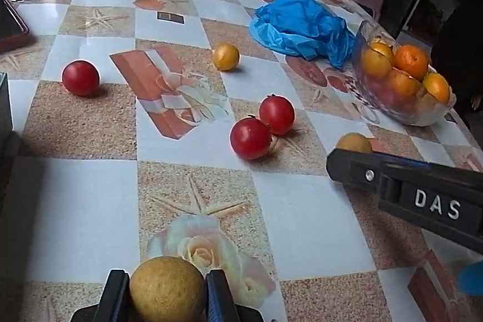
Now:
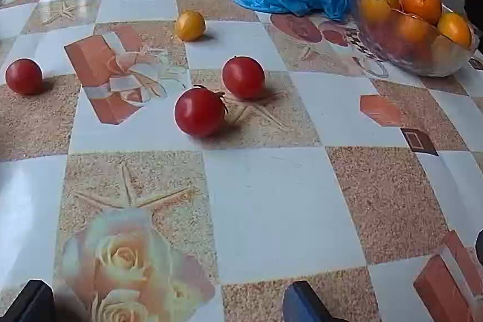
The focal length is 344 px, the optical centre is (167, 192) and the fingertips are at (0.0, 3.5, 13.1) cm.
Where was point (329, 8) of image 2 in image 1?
[333, 56]
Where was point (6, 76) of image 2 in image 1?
[62, 74]
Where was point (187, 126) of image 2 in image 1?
[242, 150]
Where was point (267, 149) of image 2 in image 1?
[299, 175]
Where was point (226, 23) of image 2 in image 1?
[251, 59]
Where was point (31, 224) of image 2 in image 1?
[110, 221]
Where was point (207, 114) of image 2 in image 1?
[259, 142]
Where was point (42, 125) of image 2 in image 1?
[104, 129]
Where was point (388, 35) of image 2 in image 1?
[383, 88]
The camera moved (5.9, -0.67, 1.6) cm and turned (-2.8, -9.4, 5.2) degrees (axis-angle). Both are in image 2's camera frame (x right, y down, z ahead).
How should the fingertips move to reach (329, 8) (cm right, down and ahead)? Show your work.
Same point in image 1: (333, 56)
Lens distortion: large, but it mostly cancels out here
Without the rotation = (333, 56) rotated by (2.8, 9.4, -5.2) degrees = (398, 2)
Shift in x = 398 - 329 = 69 px
Pixels from centre = 398 - 167 = 231 px
Depth = (focal length * move right - pixels from centre * move ahead) / shift = (344 * 5.9 - 231 * 1.6) / 69 = (2029.6 - 369.6) / 69 = 1660 / 69 = 24.1 cm
Right of the camera: about 13.8 cm
Down from the camera: about -15.8 cm
Offset = (right, down, depth) - fingertips = (13.8, -15.8, 24.1) - (0.0, 3.5, 13.1) = (13.8, -19.3, 11.0) cm
Between the fingers? no
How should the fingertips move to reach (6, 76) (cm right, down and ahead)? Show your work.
Same point in image 1: (62, 74)
Lens distortion: too large to triangulate
Estimated depth: about 17.9 cm
Right of the camera: about -9.6 cm
Down from the camera: about -6.9 cm
Offset = (right, down, depth) - fingertips = (-9.6, -6.9, 17.9) - (0.0, 3.5, 13.1) = (-9.6, -10.4, 4.8) cm
Between the fingers? no
